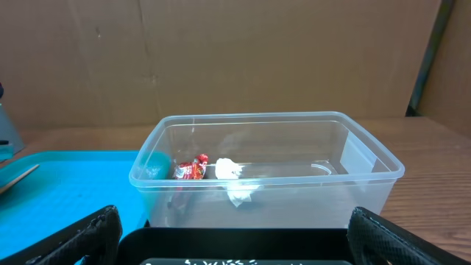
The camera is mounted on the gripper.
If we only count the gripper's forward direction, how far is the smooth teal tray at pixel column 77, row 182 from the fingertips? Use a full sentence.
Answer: Measured along the approach axis, the fingertips are short of the smooth teal tray at pixel column 77, row 182 by 0.261 meters.
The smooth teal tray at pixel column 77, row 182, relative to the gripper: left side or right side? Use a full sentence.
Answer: To center on the smooth teal tray at pixel column 77, row 182, the arm must translate left.
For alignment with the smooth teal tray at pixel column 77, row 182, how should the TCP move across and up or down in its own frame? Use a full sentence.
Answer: The sideways and vertical offset from the gripper's axis to the smooth teal tray at pixel column 77, row 182 is 0.271 meters to the left and 0.179 meters down.
